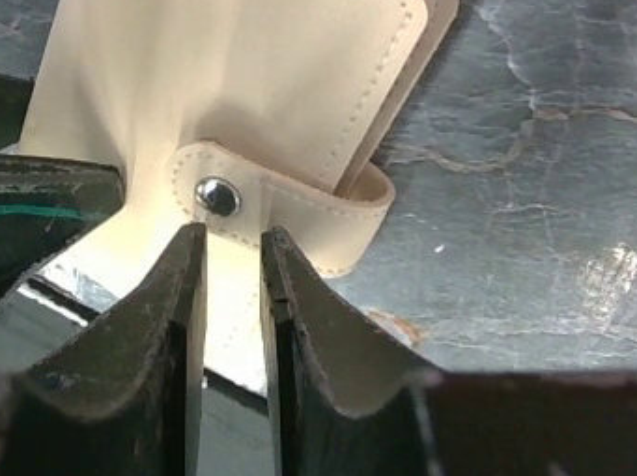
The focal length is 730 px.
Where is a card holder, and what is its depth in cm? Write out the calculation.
Position in the image: (241, 42)
Edges: (55, 25), (390, 206)
Size in the image = sqrt((390 - 55)^2 + (206 - 25)^2) = 381 px
Actual size: about 8.3 cm
Depth = focal length * actual size / size in the image = 730 * 8.3 / 381 = 15.9 cm
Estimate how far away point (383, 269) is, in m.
0.167
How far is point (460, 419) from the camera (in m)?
0.033
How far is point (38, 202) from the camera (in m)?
0.148
